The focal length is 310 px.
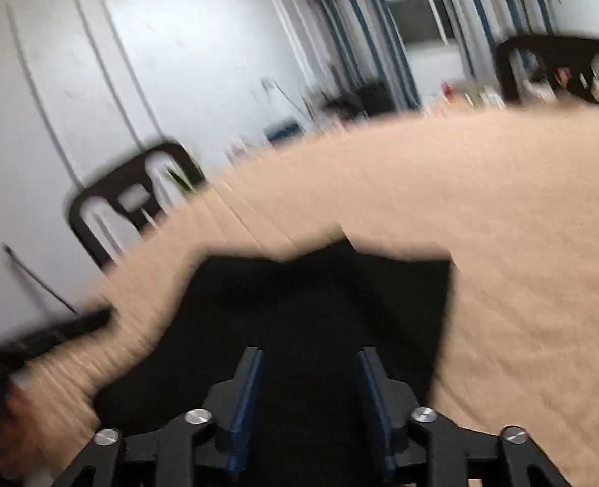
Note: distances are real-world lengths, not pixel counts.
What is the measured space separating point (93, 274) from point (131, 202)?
32.80 inches

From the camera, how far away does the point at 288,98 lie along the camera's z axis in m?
2.99

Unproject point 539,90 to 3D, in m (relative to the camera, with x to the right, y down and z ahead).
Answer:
(2.205, -1.522, 2.032)

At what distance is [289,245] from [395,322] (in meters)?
0.18

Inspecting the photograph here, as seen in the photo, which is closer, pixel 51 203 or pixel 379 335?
pixel 379 335

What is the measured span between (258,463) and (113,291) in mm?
407

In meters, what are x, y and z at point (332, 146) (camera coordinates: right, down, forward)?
(0.065, -0.197, 0.612)

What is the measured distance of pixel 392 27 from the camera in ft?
10.79

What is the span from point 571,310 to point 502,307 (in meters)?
0.05

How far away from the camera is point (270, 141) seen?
2.52 m

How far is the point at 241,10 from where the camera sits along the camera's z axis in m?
2.42

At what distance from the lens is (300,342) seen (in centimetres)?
16.3

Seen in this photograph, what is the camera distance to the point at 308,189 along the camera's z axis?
440mm

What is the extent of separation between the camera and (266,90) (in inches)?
106.15

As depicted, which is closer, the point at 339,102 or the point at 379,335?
the point at 379,335

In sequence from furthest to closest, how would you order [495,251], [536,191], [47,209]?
[47,209] > [536,191] > [495,251]

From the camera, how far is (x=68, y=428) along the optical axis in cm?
19.0

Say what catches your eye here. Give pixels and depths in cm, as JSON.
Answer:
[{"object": "pants", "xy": [310, 301], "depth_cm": 18.7}]
